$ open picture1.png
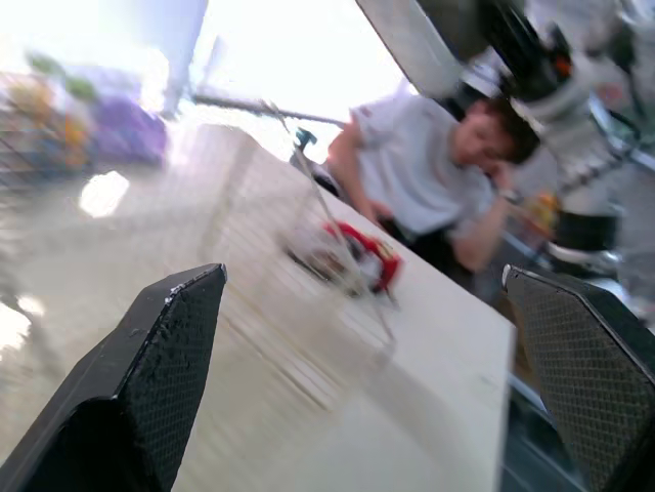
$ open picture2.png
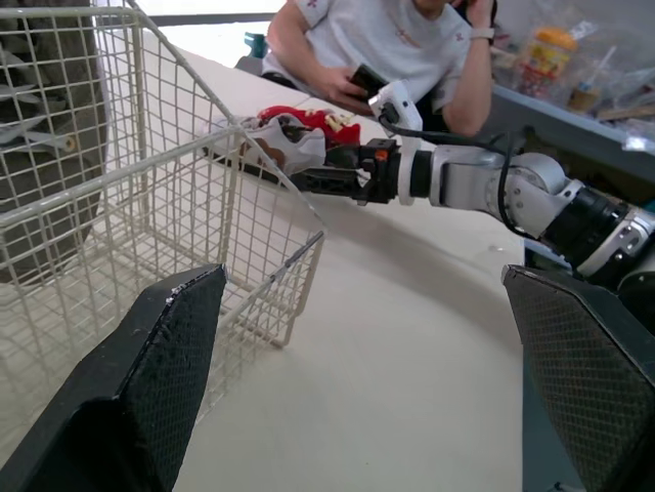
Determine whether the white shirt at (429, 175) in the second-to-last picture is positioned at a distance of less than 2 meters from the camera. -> yep
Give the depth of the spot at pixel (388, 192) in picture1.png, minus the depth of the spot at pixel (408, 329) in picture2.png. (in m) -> 0.726 meters
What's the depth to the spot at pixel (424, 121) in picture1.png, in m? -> 1.047 meters
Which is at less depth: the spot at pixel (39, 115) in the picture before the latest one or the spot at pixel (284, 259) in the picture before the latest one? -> the spot at pixel (39, 115) in the picture before the latest one
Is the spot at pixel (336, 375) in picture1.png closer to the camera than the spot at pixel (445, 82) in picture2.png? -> yep
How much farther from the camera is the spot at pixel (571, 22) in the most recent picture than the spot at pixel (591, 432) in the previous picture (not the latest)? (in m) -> 1.135 meters
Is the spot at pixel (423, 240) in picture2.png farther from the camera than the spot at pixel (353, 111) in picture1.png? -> nope
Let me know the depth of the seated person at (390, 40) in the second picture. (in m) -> 0.972 meters
